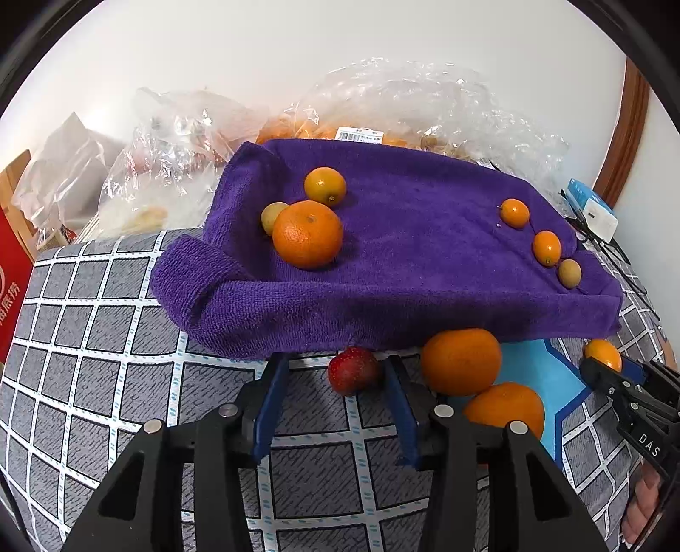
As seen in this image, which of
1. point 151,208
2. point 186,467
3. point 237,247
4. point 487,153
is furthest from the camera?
point 487,153

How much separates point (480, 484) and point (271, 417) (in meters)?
0.102

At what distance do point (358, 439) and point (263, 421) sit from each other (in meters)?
0.049

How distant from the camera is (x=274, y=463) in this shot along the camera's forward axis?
92 mm

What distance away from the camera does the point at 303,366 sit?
12.3 cm

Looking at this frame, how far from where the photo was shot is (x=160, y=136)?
195 millimetres

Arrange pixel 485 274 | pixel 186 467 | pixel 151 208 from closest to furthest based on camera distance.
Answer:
pixel 186 467
pixel 485 274
pixel 151 208

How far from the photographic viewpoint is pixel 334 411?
0.110 meters

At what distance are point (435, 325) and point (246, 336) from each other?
8.5cm

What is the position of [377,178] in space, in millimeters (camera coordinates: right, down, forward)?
(42, -118, 244)

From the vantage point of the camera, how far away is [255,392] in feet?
0.279

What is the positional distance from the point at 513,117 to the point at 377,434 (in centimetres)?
44.4

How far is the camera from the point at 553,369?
127 mm

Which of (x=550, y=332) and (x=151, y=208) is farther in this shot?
(x=151, y=208)

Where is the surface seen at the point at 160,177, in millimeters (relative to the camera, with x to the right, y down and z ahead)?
(-172, -116, 196)

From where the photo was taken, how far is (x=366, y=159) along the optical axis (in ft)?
0.787

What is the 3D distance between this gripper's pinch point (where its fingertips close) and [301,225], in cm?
7.5

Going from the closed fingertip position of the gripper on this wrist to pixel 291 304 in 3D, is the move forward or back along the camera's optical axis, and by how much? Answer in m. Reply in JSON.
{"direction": "back", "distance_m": 0.028}

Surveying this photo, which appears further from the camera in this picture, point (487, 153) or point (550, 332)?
point (487, 153)

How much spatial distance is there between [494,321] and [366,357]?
0.071 m

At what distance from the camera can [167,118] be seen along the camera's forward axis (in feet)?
0.656

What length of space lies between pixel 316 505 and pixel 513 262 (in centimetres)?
22.1

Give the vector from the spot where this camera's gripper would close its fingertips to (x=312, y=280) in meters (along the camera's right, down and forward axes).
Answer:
(-0.013, -0.043, 0.020)

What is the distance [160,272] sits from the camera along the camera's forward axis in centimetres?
9.3

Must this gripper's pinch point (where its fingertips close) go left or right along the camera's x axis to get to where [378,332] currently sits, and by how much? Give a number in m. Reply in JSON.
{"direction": "right", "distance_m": 0.020}

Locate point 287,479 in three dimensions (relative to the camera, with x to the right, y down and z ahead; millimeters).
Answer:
(-20, 77, 88)
